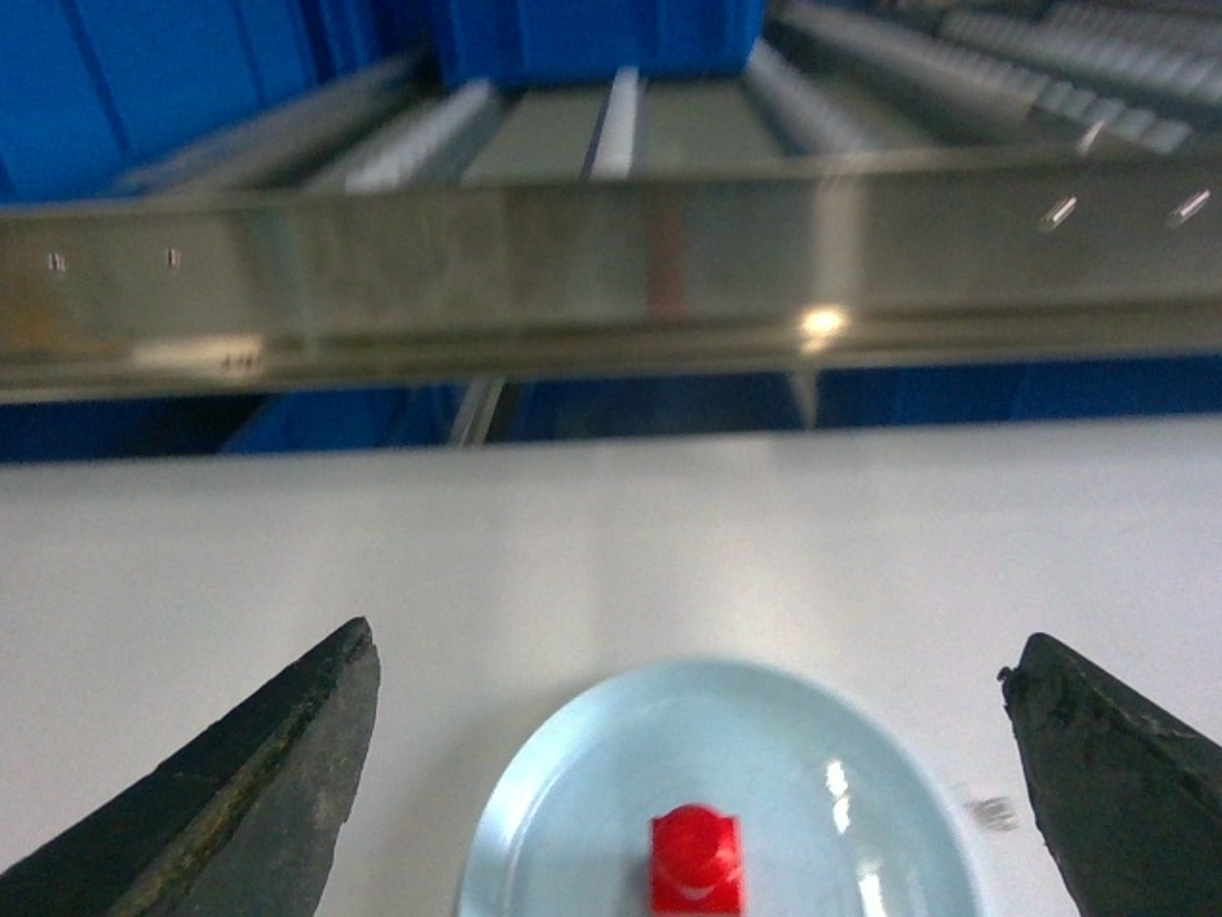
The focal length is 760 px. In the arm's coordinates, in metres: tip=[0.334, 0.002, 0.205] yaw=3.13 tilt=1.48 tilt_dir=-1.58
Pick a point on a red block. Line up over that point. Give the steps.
Red block: pixel (695, 858)
Going straight down, the gripper lands: below the image
Gap right in the image ≈ 0.007 m
Gap up in the image ≈ 0.062 m
Image right, in the arm's axes = (cos(yaw), sin(yaw)) = (cos(3.13), sin(3.13)) = (-1.000, 0.012)
Image up, in the arm's axes = (-sin(yaw), cos(yaw)) = (-0.012, -1.000)
Move = gap right × image right + gap up × image up = 0.007 × (-1.000, 0.012) + 0.062 × (-0.012, -1.000) = (-0.008, -0.062) m
Goal = tip + move = (0.334, 0.002) + (-0.008, -0.062) = (0.326, -0.060) m
Distance to move = √((-0.008)² + (-0.062)²) = 0.063 m
Already lined up (within 0.02 m)? 0.063 ≥ 0.02, so no
